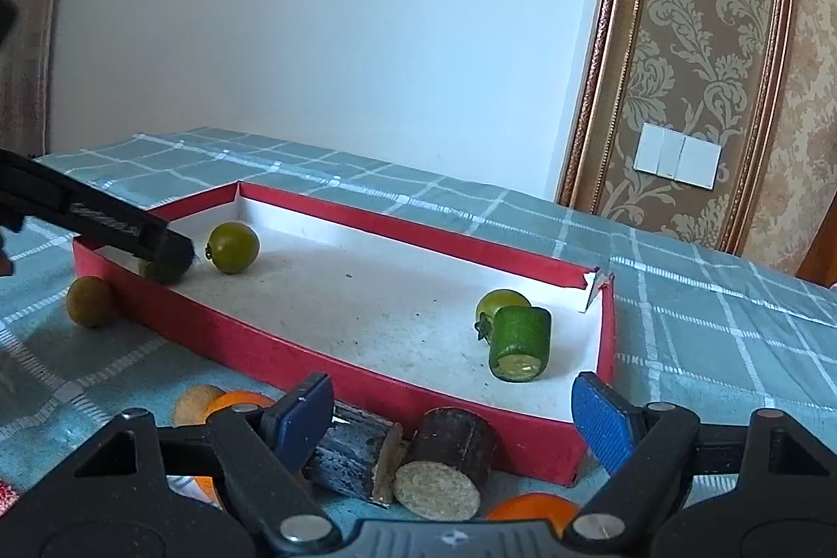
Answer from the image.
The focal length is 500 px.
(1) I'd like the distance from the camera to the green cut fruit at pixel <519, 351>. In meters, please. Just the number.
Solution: 0.248
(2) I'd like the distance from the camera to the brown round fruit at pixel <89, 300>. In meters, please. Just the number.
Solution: 0.217
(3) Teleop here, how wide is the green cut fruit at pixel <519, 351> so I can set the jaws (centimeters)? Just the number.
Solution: 3.0
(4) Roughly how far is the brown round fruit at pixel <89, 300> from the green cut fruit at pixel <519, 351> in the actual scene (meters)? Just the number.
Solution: 0.234
